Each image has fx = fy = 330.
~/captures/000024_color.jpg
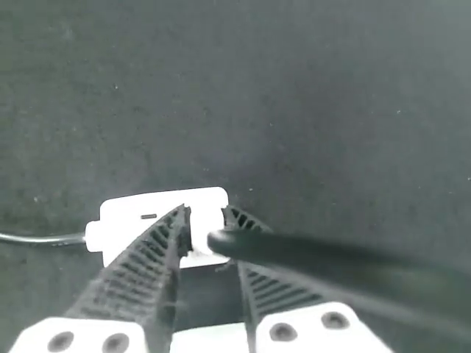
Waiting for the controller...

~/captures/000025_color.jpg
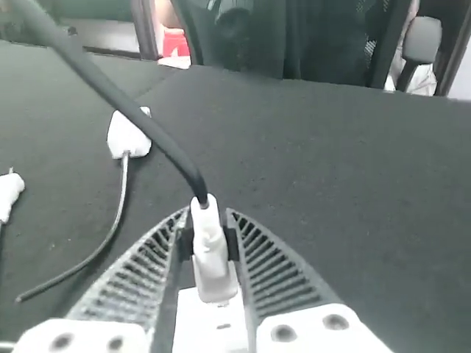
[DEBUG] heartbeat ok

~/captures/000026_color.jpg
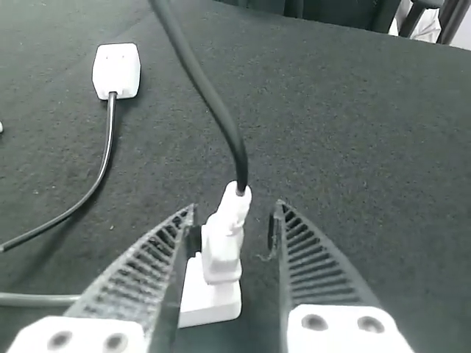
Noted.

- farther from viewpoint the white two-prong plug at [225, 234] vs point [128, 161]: point [128, 161]
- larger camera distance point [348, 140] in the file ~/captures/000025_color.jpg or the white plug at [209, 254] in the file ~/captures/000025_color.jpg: point [348, 140] in the file ~/captures/000025_color.jpg
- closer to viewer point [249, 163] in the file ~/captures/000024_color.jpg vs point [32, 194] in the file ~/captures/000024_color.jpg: point [32, 194] in the file ~/captures/000024_color.jpg
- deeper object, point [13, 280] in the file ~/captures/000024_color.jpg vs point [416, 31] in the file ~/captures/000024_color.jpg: point [416, 31] in the file ~/captures/000024_color.jpg
